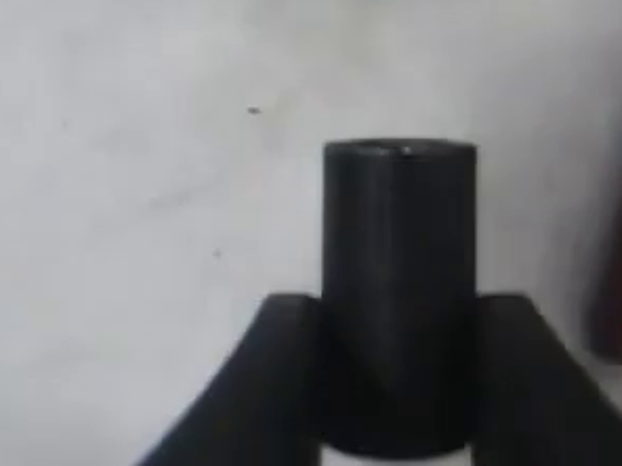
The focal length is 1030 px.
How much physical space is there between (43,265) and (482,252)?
0.209ft

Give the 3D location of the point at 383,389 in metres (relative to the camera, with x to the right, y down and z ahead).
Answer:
(0.008, 0.017, 0.114)

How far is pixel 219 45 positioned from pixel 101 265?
3.7cm

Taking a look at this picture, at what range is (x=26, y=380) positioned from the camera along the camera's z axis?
0.16 m

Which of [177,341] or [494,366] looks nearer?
[494,366]

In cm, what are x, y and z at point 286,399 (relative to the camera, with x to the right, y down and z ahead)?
(-0.2, 1.5, 9.5)

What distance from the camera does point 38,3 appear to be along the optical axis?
0.489 ft

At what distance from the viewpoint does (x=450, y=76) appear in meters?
0.14

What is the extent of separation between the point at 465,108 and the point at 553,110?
0.01m

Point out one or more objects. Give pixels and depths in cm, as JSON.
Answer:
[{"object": "upright black sleeve", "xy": [398, 257], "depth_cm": 11.2}]

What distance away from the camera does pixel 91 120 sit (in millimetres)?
151

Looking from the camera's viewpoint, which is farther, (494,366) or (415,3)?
(415,3)

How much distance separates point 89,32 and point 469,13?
5.4cm

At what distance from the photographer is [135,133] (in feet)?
0.49

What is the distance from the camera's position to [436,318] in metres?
0.11

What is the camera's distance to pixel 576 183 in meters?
0.14

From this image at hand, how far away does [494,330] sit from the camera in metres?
0.11

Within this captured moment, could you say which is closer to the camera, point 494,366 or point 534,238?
point 494,366
